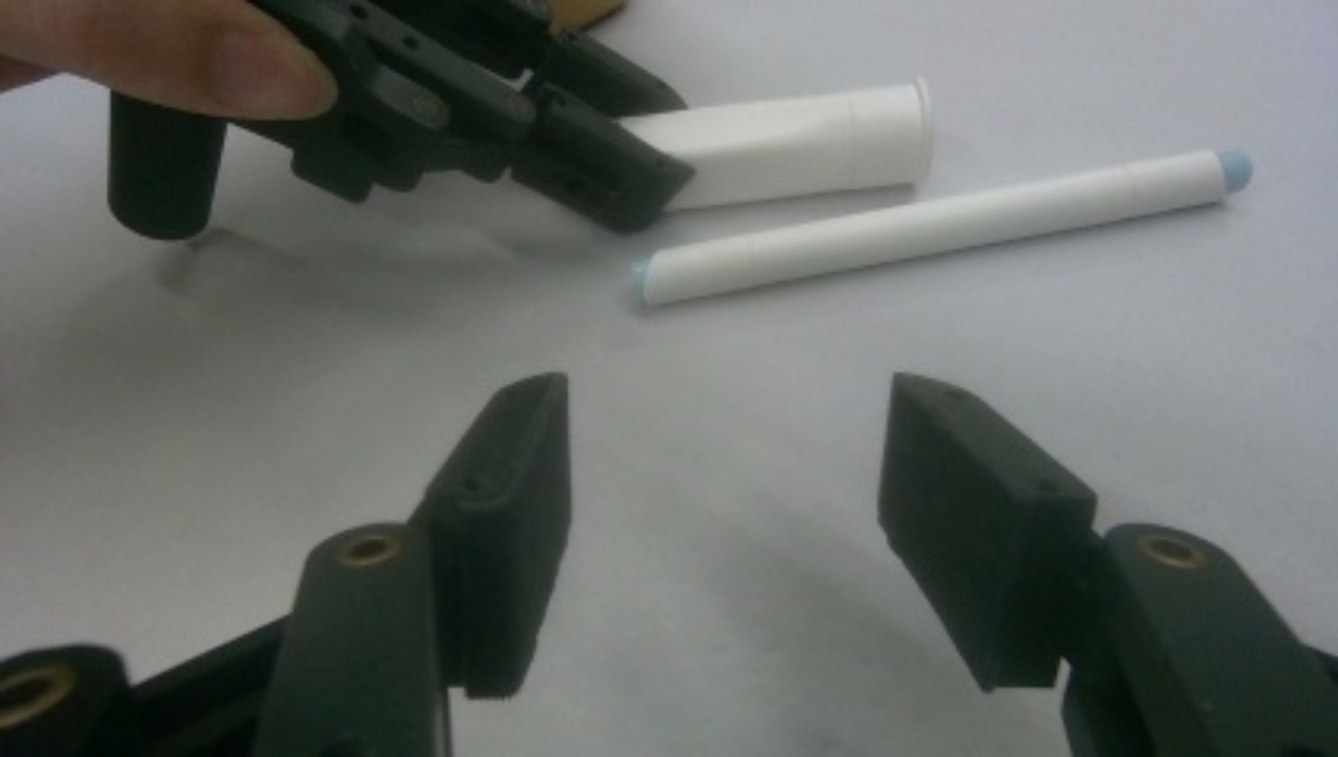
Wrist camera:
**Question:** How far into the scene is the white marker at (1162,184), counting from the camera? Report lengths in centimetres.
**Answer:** 16.3 cm

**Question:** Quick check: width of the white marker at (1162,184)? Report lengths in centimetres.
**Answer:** 1.3 cm

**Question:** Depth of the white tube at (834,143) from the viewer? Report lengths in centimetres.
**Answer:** 17.4 cm

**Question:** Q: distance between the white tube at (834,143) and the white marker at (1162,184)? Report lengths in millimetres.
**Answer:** 78 mm

